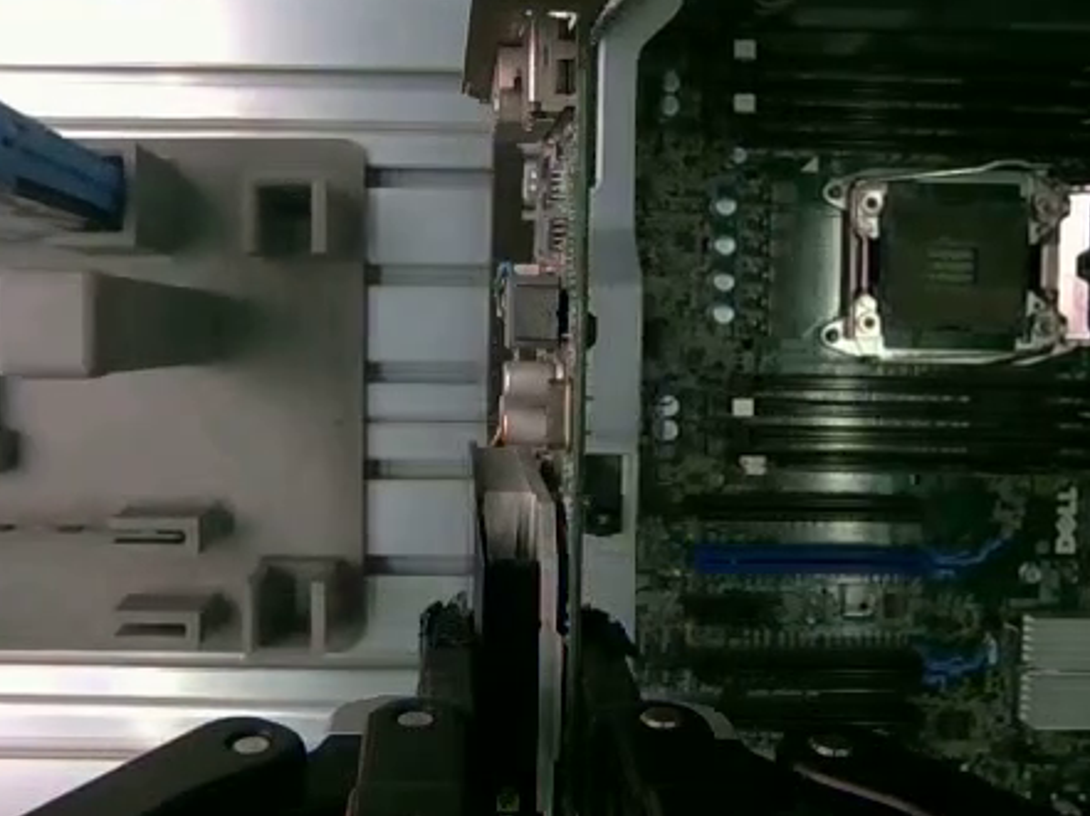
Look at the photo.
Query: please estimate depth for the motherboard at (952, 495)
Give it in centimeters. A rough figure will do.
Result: 38
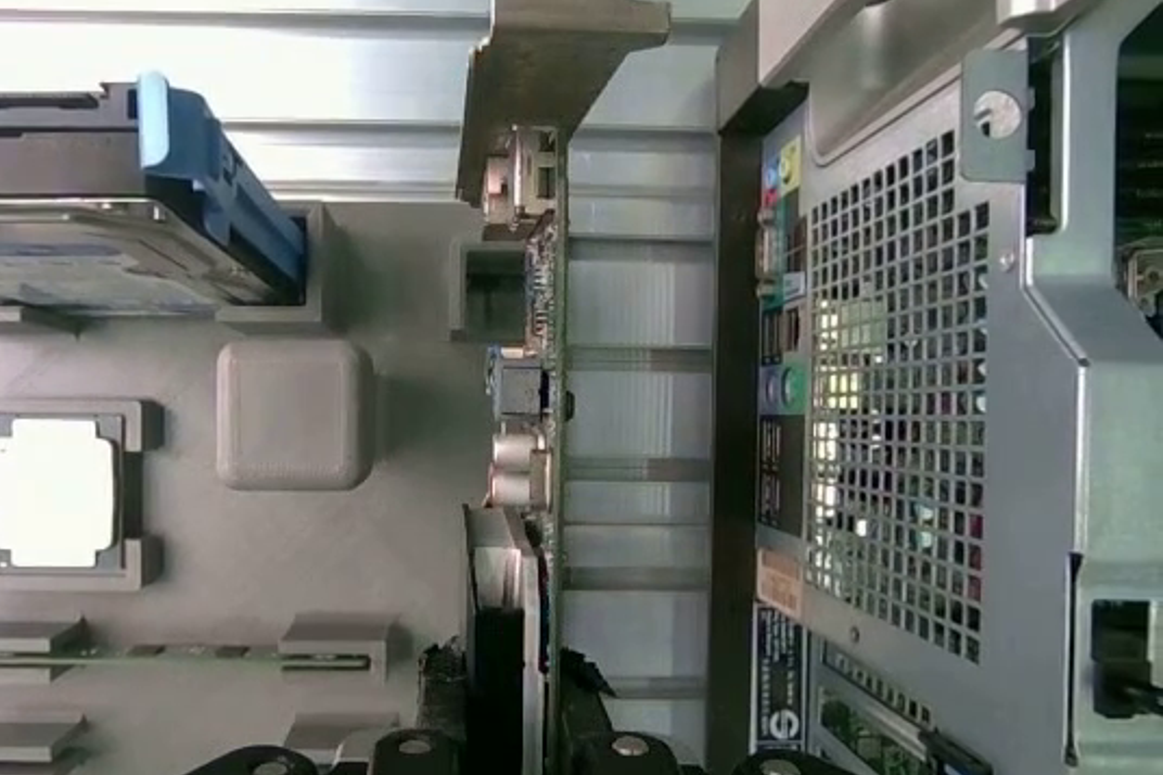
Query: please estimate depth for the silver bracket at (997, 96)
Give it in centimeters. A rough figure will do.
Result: 16
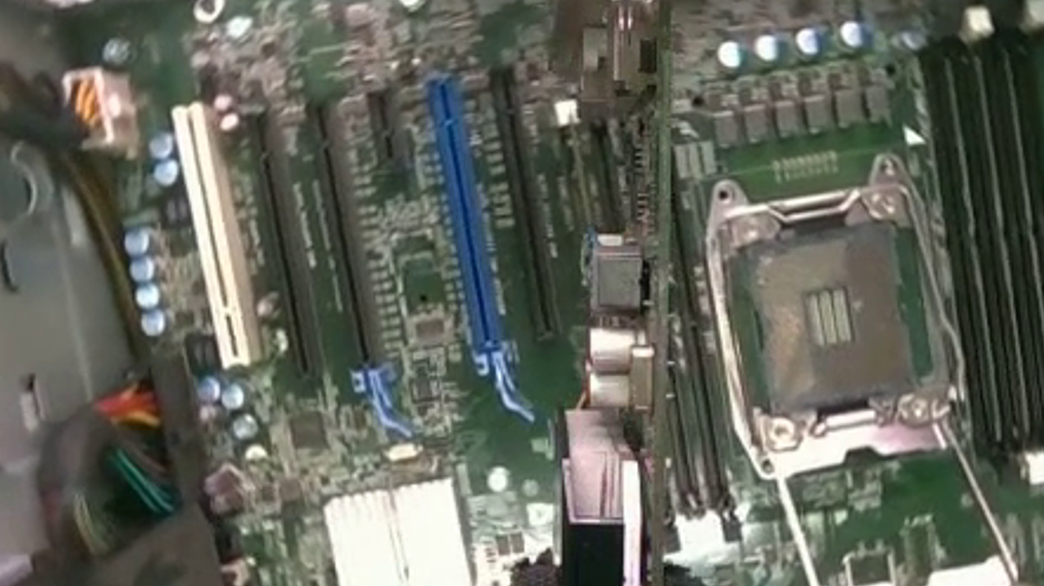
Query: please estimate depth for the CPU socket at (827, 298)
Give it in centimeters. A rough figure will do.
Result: 32
